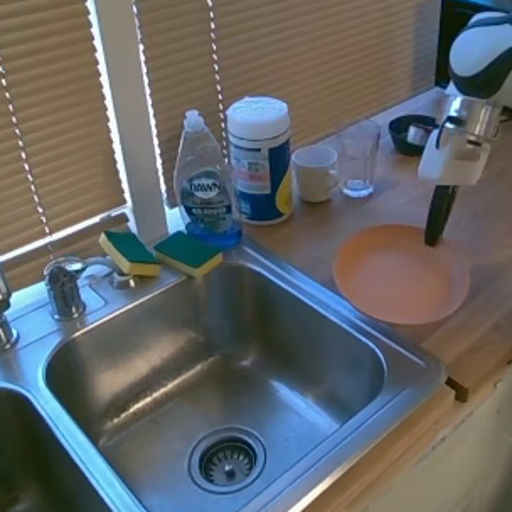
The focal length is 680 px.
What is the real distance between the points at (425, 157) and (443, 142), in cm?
3.3
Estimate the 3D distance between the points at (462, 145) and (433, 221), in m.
0.12
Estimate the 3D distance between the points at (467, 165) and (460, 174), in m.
0.03
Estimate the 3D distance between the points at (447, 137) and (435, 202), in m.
0.12
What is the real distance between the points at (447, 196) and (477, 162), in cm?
9.7
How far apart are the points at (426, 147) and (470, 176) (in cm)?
14.7
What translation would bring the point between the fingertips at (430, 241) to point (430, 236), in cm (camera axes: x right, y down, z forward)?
-0.1, -0.8, -0.9
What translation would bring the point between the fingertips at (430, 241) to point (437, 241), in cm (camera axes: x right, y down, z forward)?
0.8, -0.1, -1.2
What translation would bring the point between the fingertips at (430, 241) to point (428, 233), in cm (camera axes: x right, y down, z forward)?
-0.4, -1.3, -0.8
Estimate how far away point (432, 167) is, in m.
0.93
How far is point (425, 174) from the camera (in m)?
0.93
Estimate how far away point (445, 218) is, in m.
1.02
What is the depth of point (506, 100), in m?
0.88
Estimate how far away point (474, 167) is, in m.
1.05
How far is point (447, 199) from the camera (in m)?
1.00
